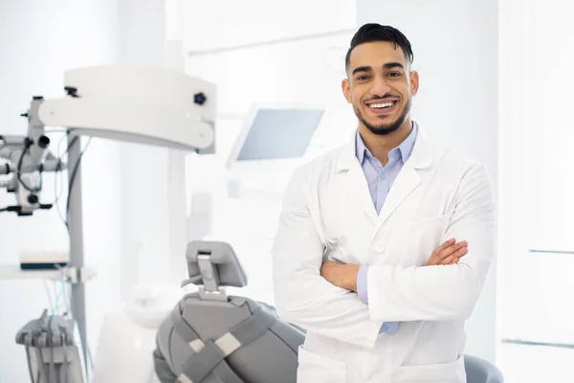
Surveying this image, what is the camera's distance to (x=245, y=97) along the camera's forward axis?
11.1 ft

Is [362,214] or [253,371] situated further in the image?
[253,371]

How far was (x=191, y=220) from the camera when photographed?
2.51m

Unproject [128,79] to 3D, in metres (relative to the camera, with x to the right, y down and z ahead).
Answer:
(-0.45, -0.31, 2.03)

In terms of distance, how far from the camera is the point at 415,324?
65.3 inches

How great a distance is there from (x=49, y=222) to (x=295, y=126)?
1.27m

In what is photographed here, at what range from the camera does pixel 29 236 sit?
3080 mm

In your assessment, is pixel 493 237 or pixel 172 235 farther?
pixel 172 235

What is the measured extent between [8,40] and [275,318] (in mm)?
1741

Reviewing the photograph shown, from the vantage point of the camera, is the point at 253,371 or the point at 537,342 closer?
the point at 253,371

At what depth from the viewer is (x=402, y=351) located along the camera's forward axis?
1635mm

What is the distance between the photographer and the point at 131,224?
3.79 metres

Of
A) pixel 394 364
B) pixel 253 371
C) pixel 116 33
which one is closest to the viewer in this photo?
pixel 394 364

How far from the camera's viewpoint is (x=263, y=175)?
10.3 ft

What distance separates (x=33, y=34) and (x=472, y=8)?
6.05ft

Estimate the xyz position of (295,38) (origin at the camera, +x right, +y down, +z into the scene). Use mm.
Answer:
(34, -639, 3025)

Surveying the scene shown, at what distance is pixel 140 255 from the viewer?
268 cm

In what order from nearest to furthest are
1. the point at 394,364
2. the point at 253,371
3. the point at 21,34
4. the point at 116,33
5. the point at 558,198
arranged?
the point at 394,364 → the point at 253,371 → the point at 558,198 → the point at 21,34 → the point at 116,33

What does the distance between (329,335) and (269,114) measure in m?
1.08

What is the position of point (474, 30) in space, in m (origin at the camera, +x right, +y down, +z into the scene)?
(0.66, -0.56, 2.52)

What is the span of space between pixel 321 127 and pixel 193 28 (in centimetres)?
67

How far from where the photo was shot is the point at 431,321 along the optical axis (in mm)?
1674

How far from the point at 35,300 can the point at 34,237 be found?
0.28 m
